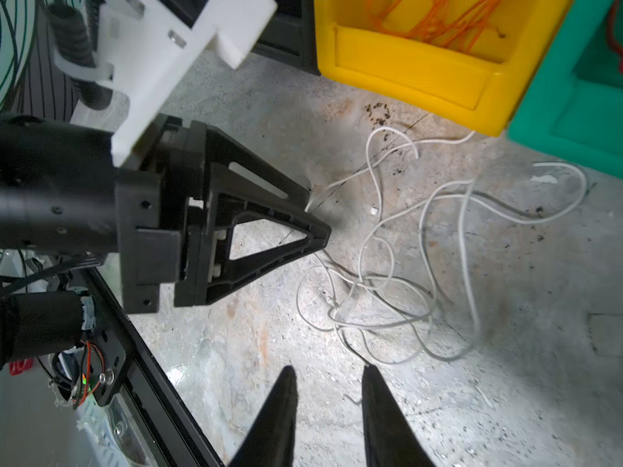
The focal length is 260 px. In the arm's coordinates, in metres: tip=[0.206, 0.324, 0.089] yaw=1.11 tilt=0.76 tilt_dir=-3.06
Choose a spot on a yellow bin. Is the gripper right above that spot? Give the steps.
Yellow bin: at (469, 86)
Where the gripper would land: (384, 333)
Error right in the image ≈ 0.057 m
Error up in the image ≈ 0.119 m
Image right, in the arm's axes = (cos(yaw), sin(yaw)) = (cos(1.11), sin(1.11)) = (0.445, 0.896)
Image up, in the arm's axes = (-sin(yaw), cos(yaw)) = (-0.896, 0.445)
Move = error right × image right + error up × image up = 0.057 × (0.445, 0.896) + 0.119 × (-0.896, 0.445) = (-0.081, 0.104) m
New position = tip + move = (0.206, 0.324) + (-0.081, 0.104) = (0.125, 0.428) m
Length of the move = √((-0.081)² + 0.104²) = 0.132 m
Lined up (within 0.02 m)? 0.132 ≥ 0.02, so no
